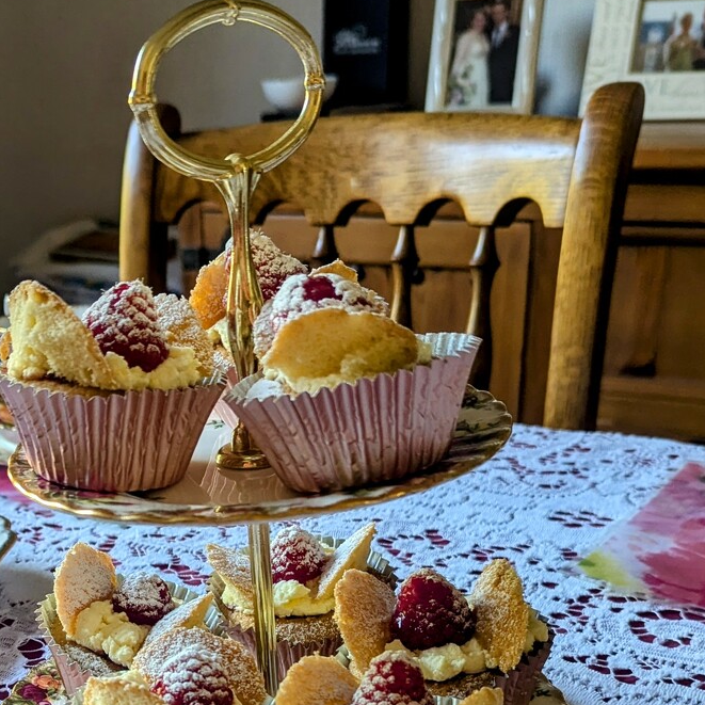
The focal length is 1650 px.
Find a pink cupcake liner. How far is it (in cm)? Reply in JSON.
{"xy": [362, 420], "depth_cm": 57.9}
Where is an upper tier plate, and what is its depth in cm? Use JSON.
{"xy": [267, 486], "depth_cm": 61.3}
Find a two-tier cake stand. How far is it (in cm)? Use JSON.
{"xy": [261, 497], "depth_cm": 59.7}
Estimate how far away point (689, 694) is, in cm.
70.0
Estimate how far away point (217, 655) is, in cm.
60.6
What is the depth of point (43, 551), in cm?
86.7
